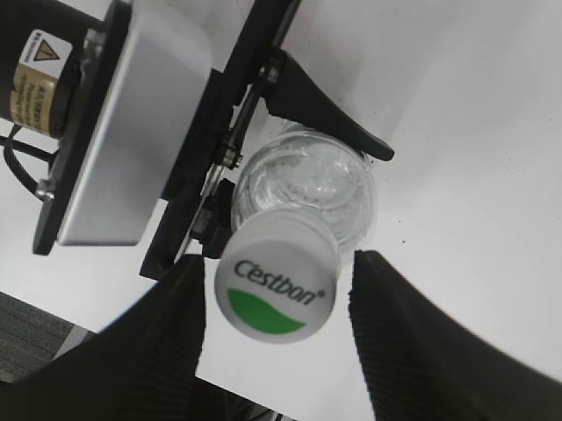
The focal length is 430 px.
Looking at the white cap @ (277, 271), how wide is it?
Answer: 30 millimeters wide.
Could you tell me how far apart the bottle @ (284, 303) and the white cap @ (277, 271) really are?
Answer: Just about 9 millimeters.
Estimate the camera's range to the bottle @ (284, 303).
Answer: Around 110 millimeters.
